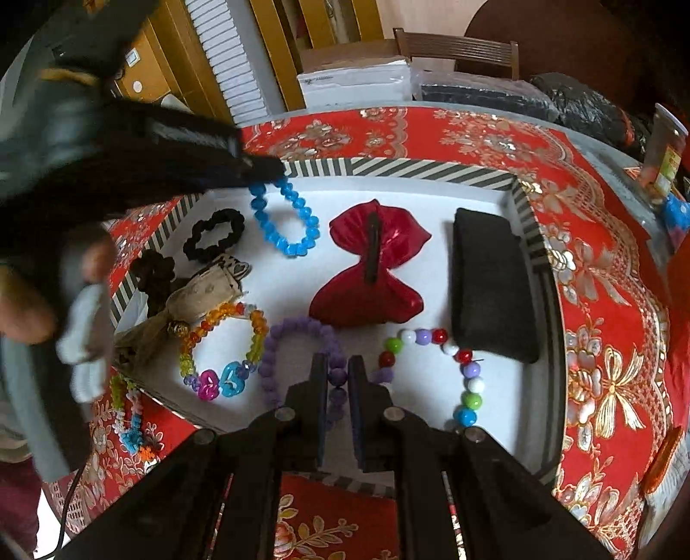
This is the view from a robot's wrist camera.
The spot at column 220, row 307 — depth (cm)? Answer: approx. 17.7 centimeters
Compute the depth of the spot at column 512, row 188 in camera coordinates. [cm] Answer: approx. 17.1 centimeters
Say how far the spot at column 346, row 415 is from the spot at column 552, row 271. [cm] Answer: approx. 14.2 centimeters
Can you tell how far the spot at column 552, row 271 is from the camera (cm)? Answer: approx. 11.1 centimeters
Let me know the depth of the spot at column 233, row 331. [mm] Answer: approx. 177 millimeters
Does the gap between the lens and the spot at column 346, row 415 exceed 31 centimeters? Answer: nope
